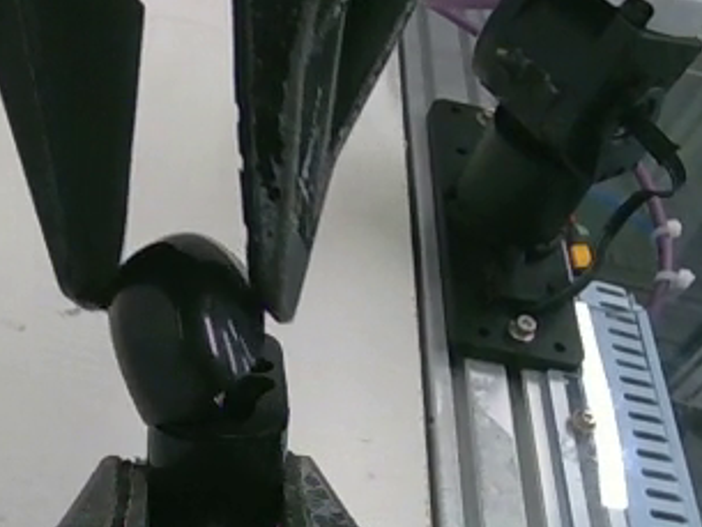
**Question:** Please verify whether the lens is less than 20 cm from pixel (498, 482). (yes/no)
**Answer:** no

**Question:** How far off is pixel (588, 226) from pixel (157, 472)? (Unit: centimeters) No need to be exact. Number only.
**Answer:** 46

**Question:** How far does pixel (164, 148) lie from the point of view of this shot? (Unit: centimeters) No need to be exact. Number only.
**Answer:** 49

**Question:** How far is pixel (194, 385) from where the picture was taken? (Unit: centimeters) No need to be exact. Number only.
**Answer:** 12

